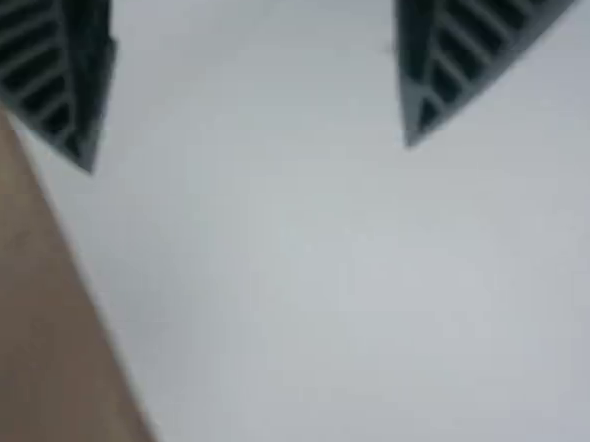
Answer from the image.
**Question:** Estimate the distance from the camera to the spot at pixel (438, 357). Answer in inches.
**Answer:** 11.2 inches.

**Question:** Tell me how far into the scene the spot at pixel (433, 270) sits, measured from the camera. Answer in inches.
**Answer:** 10.8 inches.

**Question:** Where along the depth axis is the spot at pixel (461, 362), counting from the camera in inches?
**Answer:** 11.4 inches.

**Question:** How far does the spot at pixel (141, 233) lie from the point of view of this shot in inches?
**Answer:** 9.4 inches.

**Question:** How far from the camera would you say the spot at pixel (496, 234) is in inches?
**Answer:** 10.9 inches.

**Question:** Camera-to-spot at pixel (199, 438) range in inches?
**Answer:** 10.5 inches.

